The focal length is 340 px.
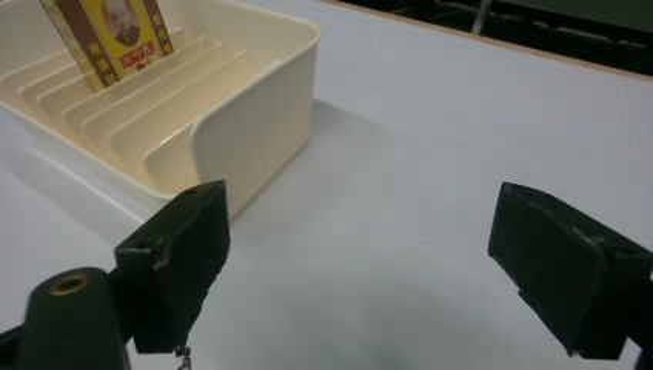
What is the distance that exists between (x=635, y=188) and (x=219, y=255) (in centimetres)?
30.5

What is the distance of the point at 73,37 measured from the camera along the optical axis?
0.197 meters

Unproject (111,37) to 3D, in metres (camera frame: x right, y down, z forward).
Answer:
(-0.136, -0.093, 0.211)

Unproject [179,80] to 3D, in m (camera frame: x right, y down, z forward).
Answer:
(-0.106, -0.075, 0.240)

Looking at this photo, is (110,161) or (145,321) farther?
(110,161)

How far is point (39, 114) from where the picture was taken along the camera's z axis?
0.226m

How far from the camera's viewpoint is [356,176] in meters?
0.256

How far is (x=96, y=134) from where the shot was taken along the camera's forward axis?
0.670 ft

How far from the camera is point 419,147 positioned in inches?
10.92

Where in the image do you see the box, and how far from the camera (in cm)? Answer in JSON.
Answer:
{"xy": [116, 36], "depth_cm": 21.3}

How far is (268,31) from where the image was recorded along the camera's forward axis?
0.242 m

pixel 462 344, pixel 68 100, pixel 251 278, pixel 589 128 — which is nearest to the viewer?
pixel 462 344

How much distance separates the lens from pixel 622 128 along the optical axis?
29.3cm

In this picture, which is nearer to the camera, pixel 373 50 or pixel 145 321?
pixel 145 321

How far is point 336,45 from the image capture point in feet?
1.290

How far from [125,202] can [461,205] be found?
0.790 ft

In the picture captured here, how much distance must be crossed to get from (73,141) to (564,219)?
0.267 m

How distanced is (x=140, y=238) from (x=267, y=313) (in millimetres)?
139
